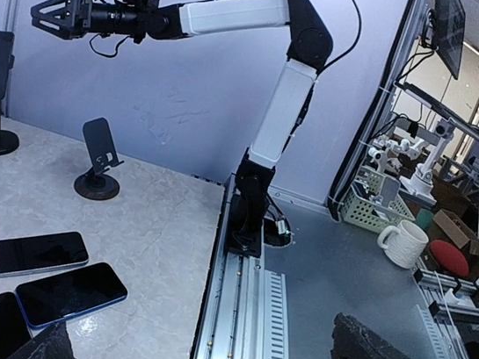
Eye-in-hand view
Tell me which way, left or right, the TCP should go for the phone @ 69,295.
Left.
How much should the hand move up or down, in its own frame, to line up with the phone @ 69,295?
20.4 cm down.
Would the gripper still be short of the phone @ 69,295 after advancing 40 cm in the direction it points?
No.
